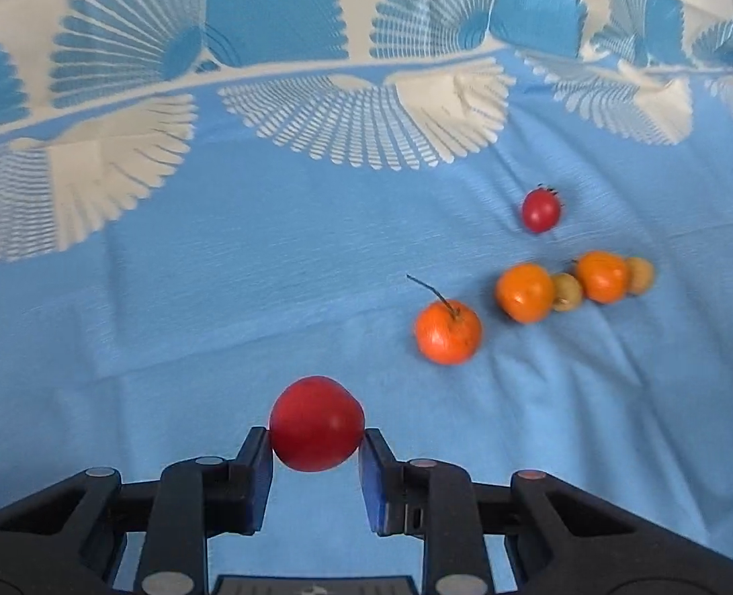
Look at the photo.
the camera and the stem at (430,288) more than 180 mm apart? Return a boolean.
true
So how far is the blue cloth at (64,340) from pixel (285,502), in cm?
It's about 16.6 cm.
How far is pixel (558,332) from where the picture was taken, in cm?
The depth is 30.3 cm.
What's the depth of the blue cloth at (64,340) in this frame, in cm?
Roughly 26.3 cm from the viewpoint.
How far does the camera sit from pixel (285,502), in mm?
It's about 232 mm away.
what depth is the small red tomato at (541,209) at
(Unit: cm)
I'd estimate 33.6 cm.
